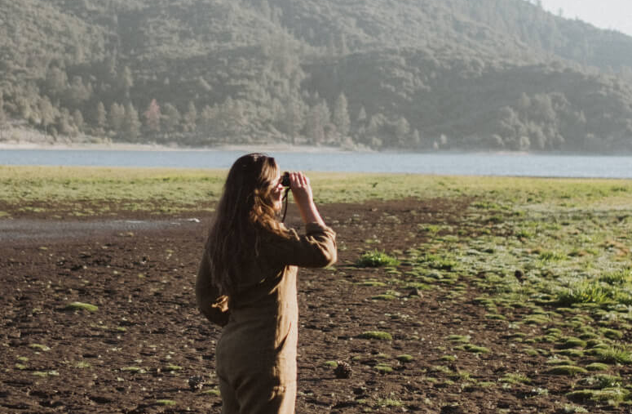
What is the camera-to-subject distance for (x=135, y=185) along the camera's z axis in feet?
159

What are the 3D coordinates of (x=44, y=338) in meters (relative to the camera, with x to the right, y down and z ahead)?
(-3.20, 1.54, 11.64)

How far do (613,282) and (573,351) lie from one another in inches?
220

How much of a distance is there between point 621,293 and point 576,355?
4301 mm

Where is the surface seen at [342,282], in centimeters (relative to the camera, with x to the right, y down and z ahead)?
(45, 126, 1689)

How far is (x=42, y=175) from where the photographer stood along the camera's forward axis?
58729 millimetres

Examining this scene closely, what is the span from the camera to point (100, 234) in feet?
79.5

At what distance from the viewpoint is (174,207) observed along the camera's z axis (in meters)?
34.8

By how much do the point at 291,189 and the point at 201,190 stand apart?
134 feet

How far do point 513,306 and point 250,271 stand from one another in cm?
1030

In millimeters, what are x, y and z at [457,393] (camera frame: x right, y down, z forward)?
(1334, 1758, 9465)

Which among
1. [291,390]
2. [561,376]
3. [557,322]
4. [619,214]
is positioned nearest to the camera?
[291,390]

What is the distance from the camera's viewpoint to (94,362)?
34.4 ft

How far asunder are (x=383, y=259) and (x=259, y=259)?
46.9 ft

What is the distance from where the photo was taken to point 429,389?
9.63m

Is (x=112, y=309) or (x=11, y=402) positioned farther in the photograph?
(x=112, y=309)

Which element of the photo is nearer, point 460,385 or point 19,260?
point 460,385

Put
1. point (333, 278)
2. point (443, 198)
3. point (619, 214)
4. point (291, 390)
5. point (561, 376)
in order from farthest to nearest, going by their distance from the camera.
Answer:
point (443, 198), point (619, 214), point (333, 278), point (561, 376), point (291, 390)

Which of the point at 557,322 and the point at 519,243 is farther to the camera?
the point at 519,243

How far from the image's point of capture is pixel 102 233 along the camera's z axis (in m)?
24.5

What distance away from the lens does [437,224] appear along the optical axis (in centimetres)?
2866

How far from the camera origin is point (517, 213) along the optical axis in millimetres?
33338

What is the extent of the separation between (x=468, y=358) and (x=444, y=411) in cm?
235
